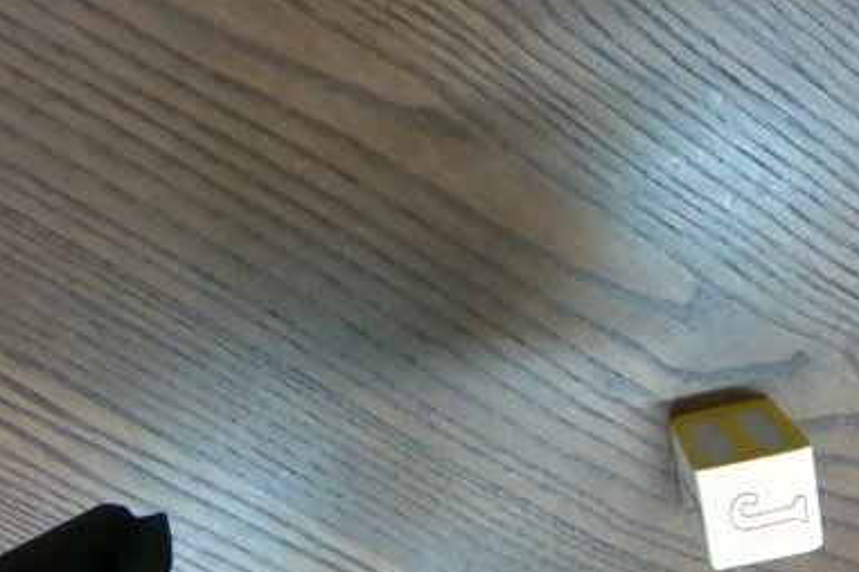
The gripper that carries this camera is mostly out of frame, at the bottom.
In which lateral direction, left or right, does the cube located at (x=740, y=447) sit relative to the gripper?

right

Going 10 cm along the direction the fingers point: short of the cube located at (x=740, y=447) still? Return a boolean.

False

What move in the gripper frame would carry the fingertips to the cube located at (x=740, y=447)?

Right: 6.1 cm; down: 4.6 cm; forward: 8.0 cm

